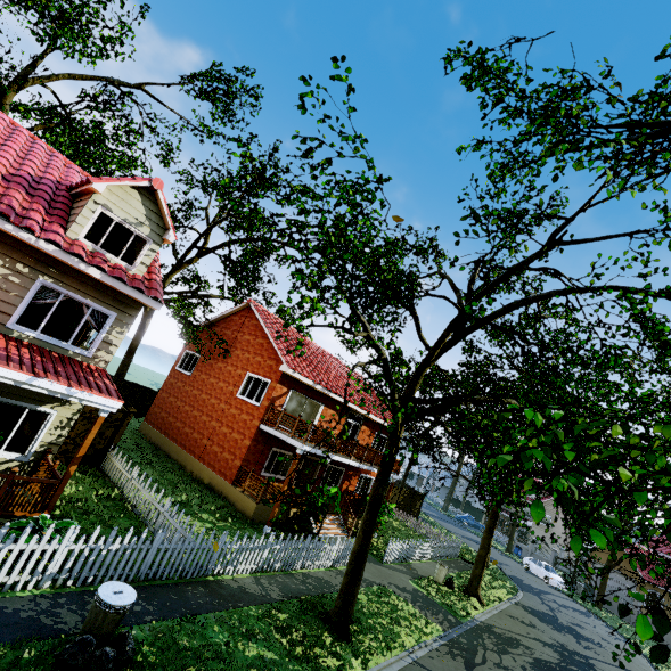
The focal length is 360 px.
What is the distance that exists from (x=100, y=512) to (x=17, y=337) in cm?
565

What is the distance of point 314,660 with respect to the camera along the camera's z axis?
8785mm

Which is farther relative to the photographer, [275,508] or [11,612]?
[275,508]

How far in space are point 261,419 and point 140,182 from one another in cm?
1139

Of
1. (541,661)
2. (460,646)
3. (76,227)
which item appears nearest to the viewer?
(76,227)

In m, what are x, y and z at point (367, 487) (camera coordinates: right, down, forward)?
(2.39, 11.22, 27.01)

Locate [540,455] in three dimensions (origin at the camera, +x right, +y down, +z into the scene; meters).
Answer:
(1.29, 0.75, 2.27)

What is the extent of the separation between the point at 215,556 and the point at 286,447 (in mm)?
9080

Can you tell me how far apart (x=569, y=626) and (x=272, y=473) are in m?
19.8

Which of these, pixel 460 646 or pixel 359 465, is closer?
pixel 460 646

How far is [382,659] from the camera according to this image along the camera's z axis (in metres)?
9.93

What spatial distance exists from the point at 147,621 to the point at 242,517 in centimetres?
826

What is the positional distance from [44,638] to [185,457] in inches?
547

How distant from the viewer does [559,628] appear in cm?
2008

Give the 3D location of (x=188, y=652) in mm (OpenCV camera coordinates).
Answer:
(-2898, 6271, 7363)

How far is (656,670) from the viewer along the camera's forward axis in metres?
19.6

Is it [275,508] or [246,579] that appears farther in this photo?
[275,508]

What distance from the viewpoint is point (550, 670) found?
13.9m

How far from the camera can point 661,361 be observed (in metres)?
11.6

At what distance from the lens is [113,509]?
1168 centimetres

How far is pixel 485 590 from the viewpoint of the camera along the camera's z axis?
21.2 metres

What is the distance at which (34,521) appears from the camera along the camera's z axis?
8389 millimetres

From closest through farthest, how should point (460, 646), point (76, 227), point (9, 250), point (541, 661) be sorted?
1. point (9, 250)
2. point (76, 227)
3. point (460, 646)
4. point (541, 661)
